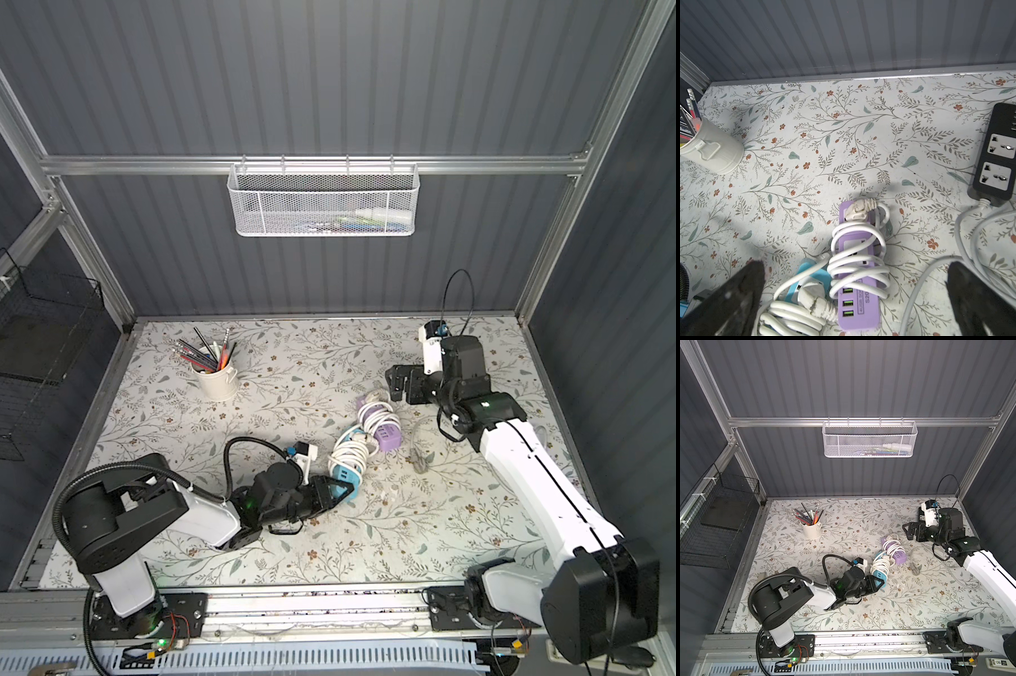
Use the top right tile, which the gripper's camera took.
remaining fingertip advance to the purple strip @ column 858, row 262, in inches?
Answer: 4.0
